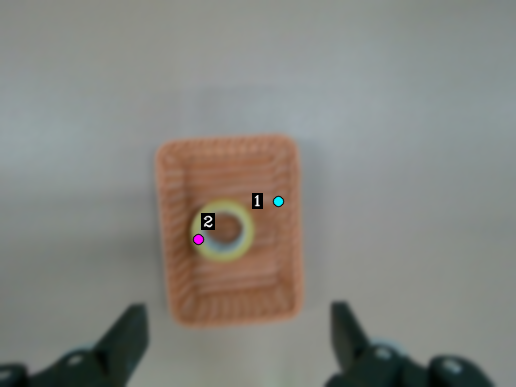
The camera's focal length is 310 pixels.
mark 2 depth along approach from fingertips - 40.6 cm.
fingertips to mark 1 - 43.0 cm.
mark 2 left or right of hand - Left.
